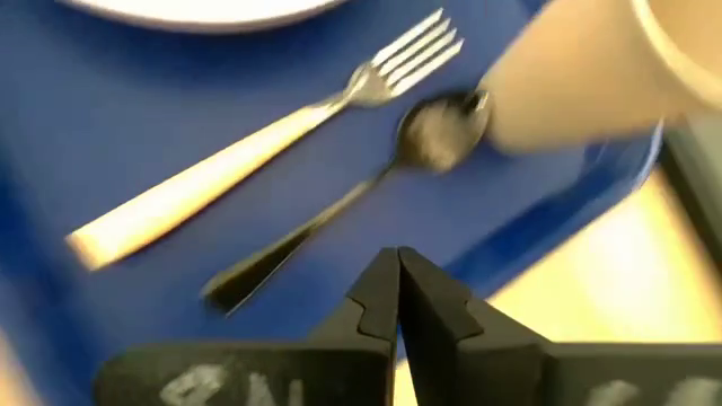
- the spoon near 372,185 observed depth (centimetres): 18.9
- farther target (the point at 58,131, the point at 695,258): point at 695,258
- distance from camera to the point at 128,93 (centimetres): 16.2
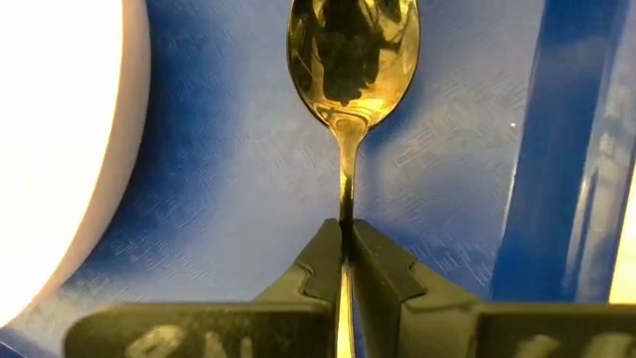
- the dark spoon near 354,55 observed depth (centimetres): 9.9
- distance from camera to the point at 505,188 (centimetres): 10.3
